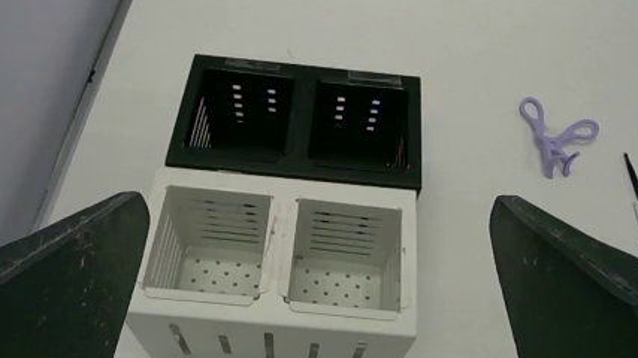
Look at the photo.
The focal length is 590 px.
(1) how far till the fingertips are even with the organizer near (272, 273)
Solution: ~0.089 m.
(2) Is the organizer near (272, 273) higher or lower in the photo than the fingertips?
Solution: Lower.
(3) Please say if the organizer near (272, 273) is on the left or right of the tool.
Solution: Left.
